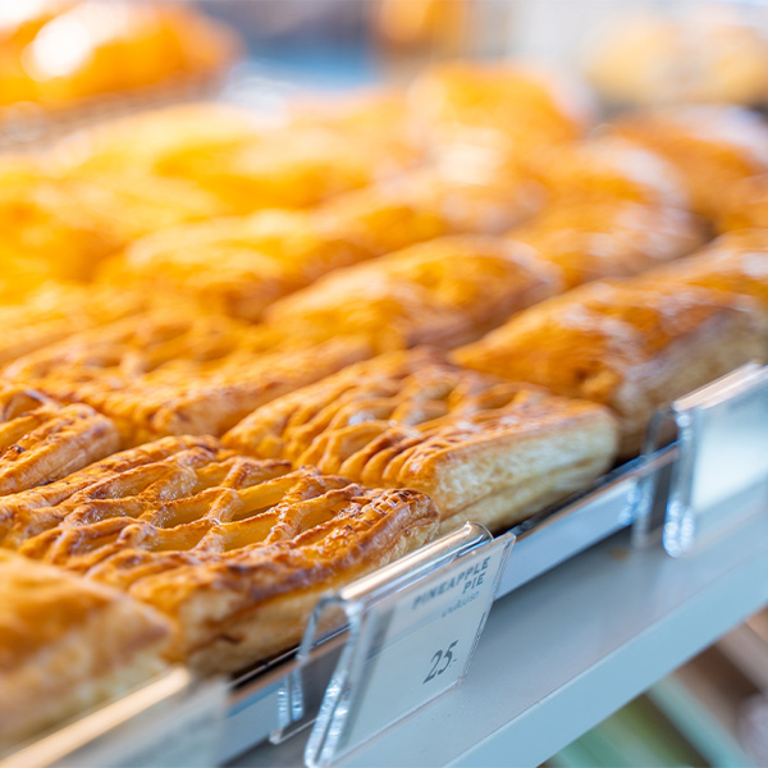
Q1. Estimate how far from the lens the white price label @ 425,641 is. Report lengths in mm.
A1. 334 millimeters from the camera.

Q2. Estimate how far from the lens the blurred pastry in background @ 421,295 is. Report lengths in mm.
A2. 493 millimeters from the camera.

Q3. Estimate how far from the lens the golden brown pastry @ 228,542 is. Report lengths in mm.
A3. 345 millimeters from the camera.

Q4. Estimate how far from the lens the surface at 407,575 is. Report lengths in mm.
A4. 320 millimeters from the camera.

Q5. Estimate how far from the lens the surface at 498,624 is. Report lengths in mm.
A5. 391 millimeters from the camera.

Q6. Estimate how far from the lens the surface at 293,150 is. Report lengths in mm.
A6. 643 millimeters from the camera.

